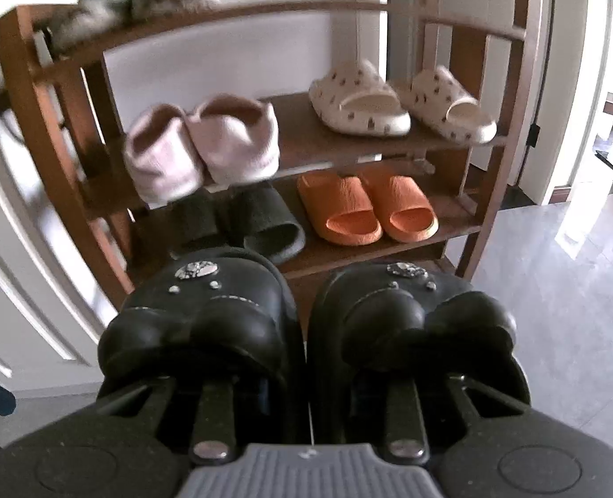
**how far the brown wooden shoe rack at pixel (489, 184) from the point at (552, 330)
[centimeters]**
47.7 cm.

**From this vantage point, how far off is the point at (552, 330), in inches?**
26.4 in.

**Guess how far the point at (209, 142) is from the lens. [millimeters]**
366 mm.

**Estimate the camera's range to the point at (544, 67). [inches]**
32.8 in.

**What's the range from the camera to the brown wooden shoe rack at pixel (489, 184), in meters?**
0.522 m.

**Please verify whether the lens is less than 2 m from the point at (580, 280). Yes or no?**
Yes.

